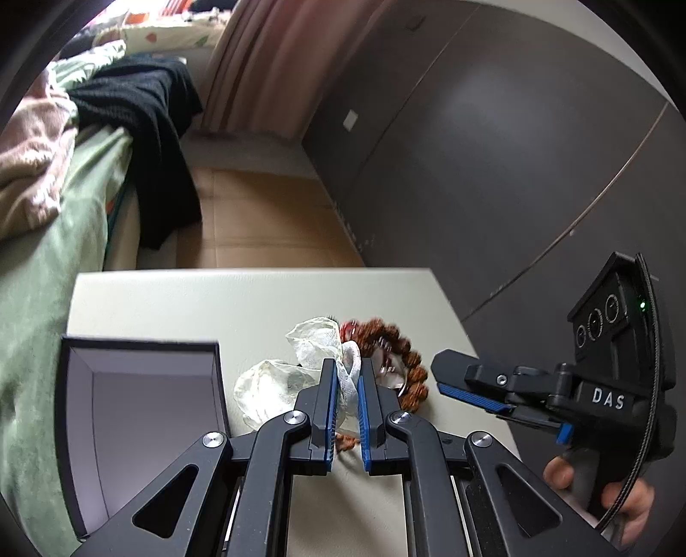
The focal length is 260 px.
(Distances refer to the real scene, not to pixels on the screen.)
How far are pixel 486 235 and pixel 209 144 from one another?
1345mm

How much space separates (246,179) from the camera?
104.1 cm

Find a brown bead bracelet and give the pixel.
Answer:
(412, 369)

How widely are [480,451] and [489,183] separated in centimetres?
73.4

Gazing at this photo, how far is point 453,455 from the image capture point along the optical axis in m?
0.064

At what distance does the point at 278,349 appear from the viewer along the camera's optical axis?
0.212 m

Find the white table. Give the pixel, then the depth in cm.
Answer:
(172, 300), 18.6 cm

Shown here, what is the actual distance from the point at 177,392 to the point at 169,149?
0.595 m

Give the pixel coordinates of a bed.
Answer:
(52, 266)

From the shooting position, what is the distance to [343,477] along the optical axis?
0.561 ft

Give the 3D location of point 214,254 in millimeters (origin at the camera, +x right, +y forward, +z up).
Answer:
(-412, 756, 138)

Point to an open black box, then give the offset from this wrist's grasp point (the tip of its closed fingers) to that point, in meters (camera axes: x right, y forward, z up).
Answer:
(142, 411), offset (-0.138, -0.003, -0.043)

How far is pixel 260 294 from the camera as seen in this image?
0.233 meters

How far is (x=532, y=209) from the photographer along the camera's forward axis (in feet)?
1.655

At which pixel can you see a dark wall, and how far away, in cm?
(493,150), 56.0 cm

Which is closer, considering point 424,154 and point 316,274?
point 316,274

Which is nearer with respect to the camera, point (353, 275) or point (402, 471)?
point (402, 471)

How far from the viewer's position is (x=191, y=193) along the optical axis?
64.8 centimetres

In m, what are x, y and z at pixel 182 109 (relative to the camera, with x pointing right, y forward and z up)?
(-0.579, 0.625, 0.675)

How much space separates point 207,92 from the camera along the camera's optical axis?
0.867m

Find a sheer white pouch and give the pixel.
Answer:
[275,386]

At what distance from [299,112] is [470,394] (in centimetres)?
157.5

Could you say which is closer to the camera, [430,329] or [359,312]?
[359,312]
